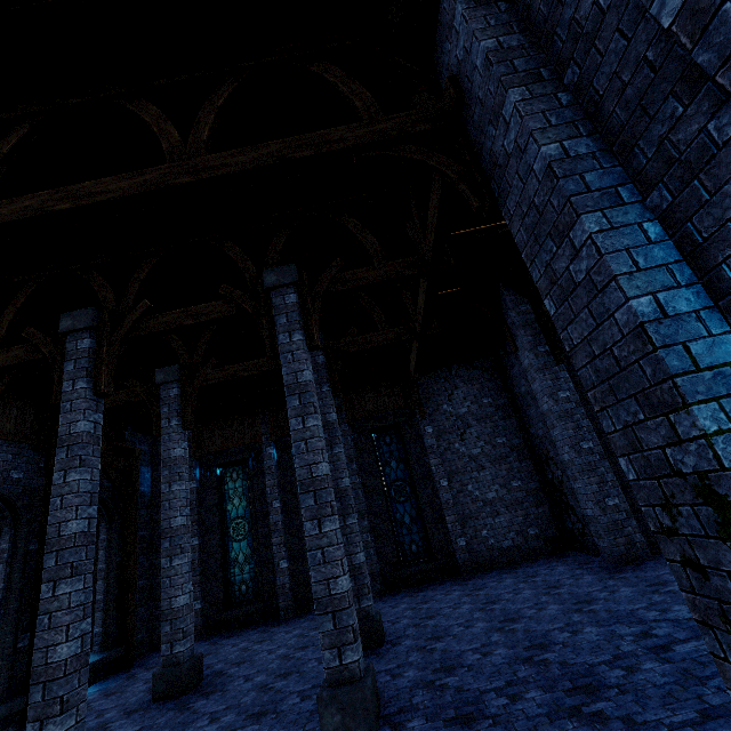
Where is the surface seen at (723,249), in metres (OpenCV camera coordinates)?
(2.27, -0.73, 2.31)

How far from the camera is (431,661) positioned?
6.14 metres

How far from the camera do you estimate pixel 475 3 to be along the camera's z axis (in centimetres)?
390

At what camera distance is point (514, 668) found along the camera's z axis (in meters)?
5.26

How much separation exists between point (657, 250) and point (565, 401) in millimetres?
8844

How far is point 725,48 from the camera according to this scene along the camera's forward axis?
2002 millimetres

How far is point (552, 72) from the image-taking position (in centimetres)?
342

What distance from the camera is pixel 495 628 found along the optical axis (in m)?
6.91

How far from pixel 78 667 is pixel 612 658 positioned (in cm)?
743

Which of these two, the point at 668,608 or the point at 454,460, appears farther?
the point at 454,460

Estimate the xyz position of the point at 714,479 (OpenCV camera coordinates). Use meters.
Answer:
(2.08, 0.68, 2.18)

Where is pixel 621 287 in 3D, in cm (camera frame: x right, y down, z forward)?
(179, -55, 255)

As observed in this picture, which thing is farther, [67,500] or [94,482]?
[94,482]

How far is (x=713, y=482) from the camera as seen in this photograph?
86.3 inches

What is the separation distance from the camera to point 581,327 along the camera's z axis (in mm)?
3098

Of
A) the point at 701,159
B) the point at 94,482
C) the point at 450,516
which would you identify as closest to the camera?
the point at 701,159

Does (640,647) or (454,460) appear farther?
(454,460)

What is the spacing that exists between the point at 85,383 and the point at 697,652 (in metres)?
10.1

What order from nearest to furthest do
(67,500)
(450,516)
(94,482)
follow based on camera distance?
(67,500) → (94,482) → (450,516)

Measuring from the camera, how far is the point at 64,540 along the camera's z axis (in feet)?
18.4

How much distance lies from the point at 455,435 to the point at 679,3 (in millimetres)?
12438

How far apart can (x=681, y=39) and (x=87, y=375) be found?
8606 mm

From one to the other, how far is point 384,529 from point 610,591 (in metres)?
6.95
